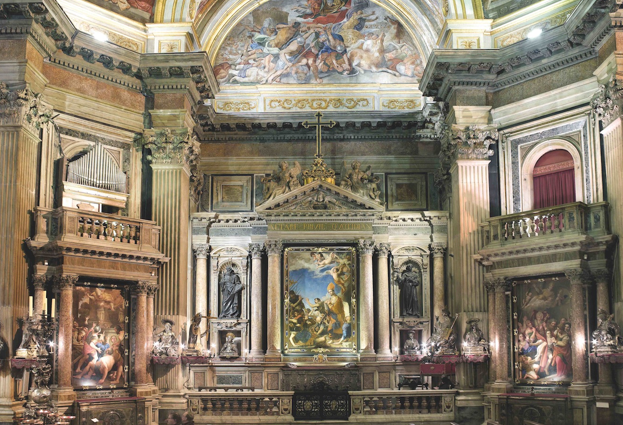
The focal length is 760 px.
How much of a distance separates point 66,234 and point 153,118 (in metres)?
5.22

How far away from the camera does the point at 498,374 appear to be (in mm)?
21162

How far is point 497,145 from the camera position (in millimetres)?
23002

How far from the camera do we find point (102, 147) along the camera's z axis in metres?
22.2

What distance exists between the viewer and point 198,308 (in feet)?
82.1

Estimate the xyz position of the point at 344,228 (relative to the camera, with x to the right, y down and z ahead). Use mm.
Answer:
(1089, 521, 24735)

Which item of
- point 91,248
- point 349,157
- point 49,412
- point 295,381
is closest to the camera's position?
point 49,412

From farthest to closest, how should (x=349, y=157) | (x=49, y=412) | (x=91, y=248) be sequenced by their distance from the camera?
1. (x=349, y=157)
2. (x=91, y=248)
3. (x=49, y=412)

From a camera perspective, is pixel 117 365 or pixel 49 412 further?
pixel 117 365

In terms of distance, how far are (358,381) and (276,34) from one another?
12768 millimetres

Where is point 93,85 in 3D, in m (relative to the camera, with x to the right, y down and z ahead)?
(-6.31, -3.67, 22.17)

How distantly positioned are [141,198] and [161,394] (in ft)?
19.0

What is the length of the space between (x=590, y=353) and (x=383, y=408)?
225 inches

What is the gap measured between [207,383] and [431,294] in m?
7.84

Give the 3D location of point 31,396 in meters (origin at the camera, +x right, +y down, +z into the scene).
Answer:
(-6.28, 4.13, 17.17)

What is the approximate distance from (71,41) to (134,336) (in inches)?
329

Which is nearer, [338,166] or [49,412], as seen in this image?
[49,412]

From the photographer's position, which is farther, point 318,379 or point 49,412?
point 318,379

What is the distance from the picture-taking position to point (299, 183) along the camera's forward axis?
25.7m

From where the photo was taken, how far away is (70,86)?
70.8ft

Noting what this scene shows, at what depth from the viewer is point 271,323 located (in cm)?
2432

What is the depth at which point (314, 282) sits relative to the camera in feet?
81.3

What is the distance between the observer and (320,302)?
24.6 meters
